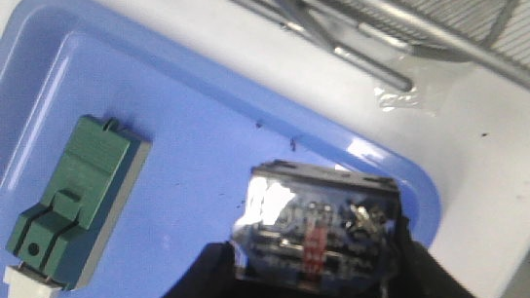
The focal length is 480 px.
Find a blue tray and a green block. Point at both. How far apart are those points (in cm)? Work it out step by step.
Blue tray: at (76, 59), depth ≈ 36.1 cm
Green block: at (59, 236), depth ≈ 31.5 cm
Gap in the image plane ≈ 12.6 cm
Depth gap = 36.1 − 31.5 = 4.6 cm
Distance = √(gap in the image plane² + depth gap²) = √(12.6² + 4.6²) = 13.4 cm
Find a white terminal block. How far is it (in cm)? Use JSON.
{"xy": [29, 289], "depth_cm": 32.4}
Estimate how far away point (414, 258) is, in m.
0.107
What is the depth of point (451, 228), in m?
0.318
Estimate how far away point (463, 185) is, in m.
0.317
